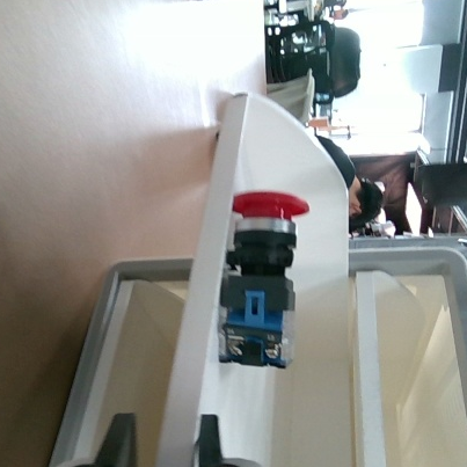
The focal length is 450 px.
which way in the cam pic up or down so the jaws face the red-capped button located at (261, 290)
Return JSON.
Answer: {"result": "up"}
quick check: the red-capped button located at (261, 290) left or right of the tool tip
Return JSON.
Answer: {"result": "right"}
